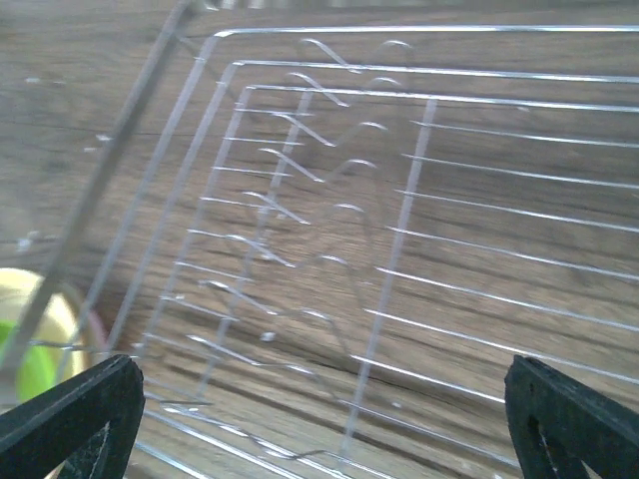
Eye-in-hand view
How far to go forward till I'm level with the dish rack at pixel x=395, y=212? Measure in centimetres. Return JSON. -> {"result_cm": 22.0}
Please say distance from gripper finger tip until the green dish at pixel x=36, y=374. Measure in centimetres. Return JSON. -> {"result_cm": 31.5}
How far do I shift left or right to line up with the dish rack at pixel x=395, y=212? Measure in centimetres. Return JSON. Count right as positive. -> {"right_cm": 5.8}
